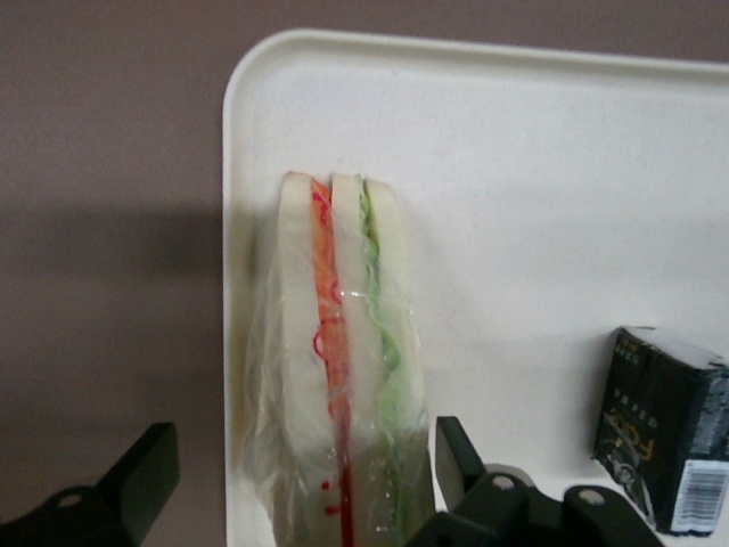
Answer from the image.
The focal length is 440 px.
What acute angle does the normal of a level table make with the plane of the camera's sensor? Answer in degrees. 79°
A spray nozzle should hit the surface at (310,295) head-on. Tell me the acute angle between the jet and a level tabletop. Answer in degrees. 52°
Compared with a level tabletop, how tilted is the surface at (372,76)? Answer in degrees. 0°
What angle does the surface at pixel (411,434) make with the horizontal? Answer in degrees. 27°
